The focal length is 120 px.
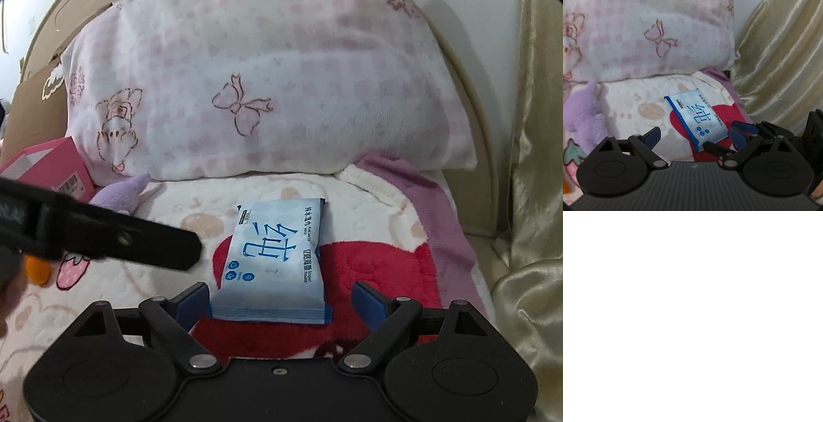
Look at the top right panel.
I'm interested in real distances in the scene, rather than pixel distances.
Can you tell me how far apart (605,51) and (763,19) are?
69.9 centimetres

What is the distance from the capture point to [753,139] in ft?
0.289

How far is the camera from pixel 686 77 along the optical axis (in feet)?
0.986

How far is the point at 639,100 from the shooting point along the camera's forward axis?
0.205m

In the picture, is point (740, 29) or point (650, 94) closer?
point (650, 94)

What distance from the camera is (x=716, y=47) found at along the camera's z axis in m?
0.286

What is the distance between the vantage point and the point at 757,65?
56.9cm

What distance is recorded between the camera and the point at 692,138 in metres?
0.195

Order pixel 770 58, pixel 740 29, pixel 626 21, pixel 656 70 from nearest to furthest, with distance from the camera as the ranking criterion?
1. pixel 626 21
2. pixel 656 70
3. pixel 770 58
4. pixel 740 29

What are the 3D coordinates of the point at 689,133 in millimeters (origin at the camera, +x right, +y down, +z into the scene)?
(-9, 56, 201)

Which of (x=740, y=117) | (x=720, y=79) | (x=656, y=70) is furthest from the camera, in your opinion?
(x=720, y=79)

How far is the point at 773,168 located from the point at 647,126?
0.182m

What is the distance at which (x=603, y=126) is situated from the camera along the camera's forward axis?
0.129 metres

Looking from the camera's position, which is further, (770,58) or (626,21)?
(770,58)

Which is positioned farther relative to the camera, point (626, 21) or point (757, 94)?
point (757, 94)

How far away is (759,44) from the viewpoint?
0.523 meters

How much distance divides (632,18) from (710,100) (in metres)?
0.244

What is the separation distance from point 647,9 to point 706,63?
19.4 cm

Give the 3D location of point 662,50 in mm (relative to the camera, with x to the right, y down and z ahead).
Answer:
(-64, -100, 222)

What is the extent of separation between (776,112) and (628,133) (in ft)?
1.836

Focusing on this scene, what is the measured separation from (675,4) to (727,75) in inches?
22.23

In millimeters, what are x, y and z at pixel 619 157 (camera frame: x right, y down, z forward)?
(-46, 35, 58)

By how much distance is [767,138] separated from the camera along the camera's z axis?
0.172m
